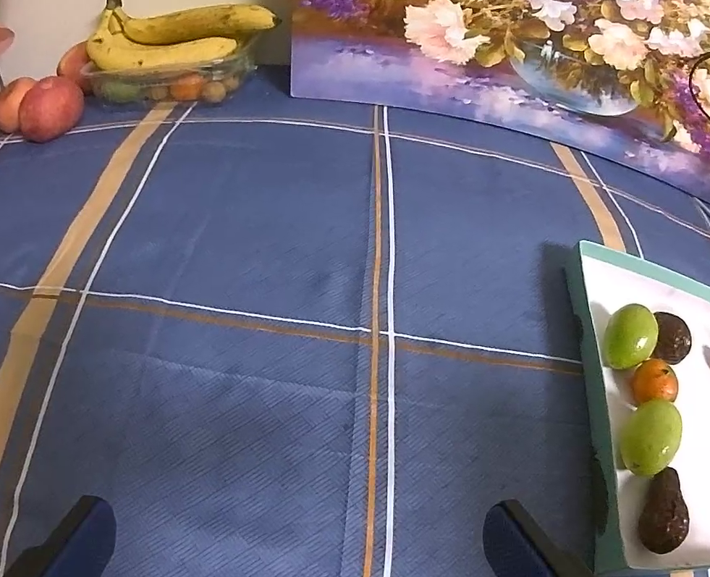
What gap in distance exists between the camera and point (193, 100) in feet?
1.420

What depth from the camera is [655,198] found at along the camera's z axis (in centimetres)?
44.1

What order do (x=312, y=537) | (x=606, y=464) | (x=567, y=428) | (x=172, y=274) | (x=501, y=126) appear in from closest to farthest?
(x=312, y=537)
(x=606, y=464)
(x=567, y=428)
(x=172, y=274)
(x=501, y=126)

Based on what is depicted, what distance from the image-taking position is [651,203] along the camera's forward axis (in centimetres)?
43.0

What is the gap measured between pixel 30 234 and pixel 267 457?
27.1cm

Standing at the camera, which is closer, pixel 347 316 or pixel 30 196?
pixel 347 316

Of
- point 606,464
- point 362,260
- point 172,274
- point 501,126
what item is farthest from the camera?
point 501,126

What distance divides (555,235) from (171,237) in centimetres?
30.2

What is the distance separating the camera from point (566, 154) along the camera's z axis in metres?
0.455

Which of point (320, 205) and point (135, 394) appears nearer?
point (135, 394)

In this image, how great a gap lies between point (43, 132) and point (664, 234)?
0.659 metres

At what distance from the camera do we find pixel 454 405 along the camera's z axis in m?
0.241

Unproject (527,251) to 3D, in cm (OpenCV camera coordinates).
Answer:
(13.5, -3.3, 33.1)

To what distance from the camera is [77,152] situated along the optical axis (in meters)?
0.366

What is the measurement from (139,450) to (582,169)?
486 mm

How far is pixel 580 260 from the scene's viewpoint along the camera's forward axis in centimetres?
29.3

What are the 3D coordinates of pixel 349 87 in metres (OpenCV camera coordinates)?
(0.001, -0.217, 0.444)

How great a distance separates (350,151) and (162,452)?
0.290m

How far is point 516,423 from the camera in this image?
0.784ft

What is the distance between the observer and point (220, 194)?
331 millimetres

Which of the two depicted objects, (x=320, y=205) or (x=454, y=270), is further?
(x=320, y=205)

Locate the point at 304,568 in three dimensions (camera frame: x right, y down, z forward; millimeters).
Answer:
(-21, 128, 175)

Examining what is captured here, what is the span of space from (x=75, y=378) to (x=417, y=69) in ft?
1.388
